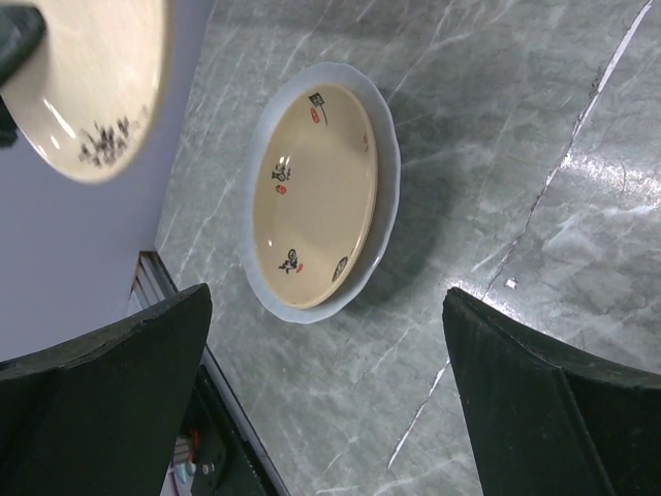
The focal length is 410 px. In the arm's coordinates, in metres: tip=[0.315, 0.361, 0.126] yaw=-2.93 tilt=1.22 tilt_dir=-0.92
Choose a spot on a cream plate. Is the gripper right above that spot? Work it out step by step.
Cream plate: at (84, 98)
Going straight down, the gripper lands at: (484, 298)
Gap right in the picture ≈ -0.100 m
Gap up in the picture ≈ 0.095 m
Picture right, in the arm's axes = (cos(yaw), sin(yaw)) = (cos(-2.93), sin(-2.93)) = (-0.978, -0.210)
Picture up, in the arm's axes = (-sin(yaw), cos(yaw)) = (0.210, -0.978)
Move = gap right × picture right + gap up × picture up = -0.100 × (-0.978, -0.210) + 0.095 × (0.210, -0.978) = (0.118, -0.072) m
New position = tip + move = (0.315, 0.361) + (0.118, -0.072) = (0.433, 0.289) m
Distance to move = √(0.118² + (-0.072)²) = 0.138 m
Lined up (within 0.02 m)? 0.138 ≥ 0.02, so no
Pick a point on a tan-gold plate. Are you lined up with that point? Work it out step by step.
Tan-gold plate: at (315, 195)
Going straight down, the gripper lands at: (484, 298)
Gap right in the picture ≈ -0.113 m
Gap up in the picture ≈ 0.074 m
Picture right, in the arm's axes = (cos(yaw), sin(yaw)) = (cos(-2.93), sin(-2.93)) = (-0.978, -0.210)
Picture up, in the arm's axes = (-sin(yaw), cos(yaw)) = (0.210, -0.978)
Move = gap right × picture right + gap up × picture up = -0.113 × (-0.978, -0.210) + 0.074 × (0.210, -0.978) = (0.126, -0.049) m
New position = tip + move = (0.315, 0.361) + (0.126, -0.049) = (0.441, 0.312) m
Distance to move = √(0.126² + (-0.049)²) = 0.135 m
Lined up (within 0.02 m)? 0.135 ≥ 0.02, so no
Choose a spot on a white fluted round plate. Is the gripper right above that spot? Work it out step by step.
White fluted round plate: at (326, 72)
Going straight down, the gripper lands at: (484, 298)
Gap right in the picture ≈ -0.081 m
Gap up in the picture ≈ 0.151 m
Picture right, in the arm's axes = (cos(yaw), sin(yaw)) = (cos(-2.93), sin(-2.93)) = (-0.978, -0.210)
Picture up, in the arm's axes = (-sin(yaw), cos(yaw)) = (0.210, -0.978)
Move = gap right × picture right + gap up × picture up = -0.081 × (-0.978, -0.210) + 0.151 × (0.210, -0.978) = (0.111, -0.131) m
New position = tip + move = (0.315, 0.361) + (0.111, -0.131) = (0.426, 0.230) m
Distance to move = √(0.111² + (-0.131)²) = 0.172 m
Lined up (within 0.02 m)? 0.172 ≥ 0.02, so no
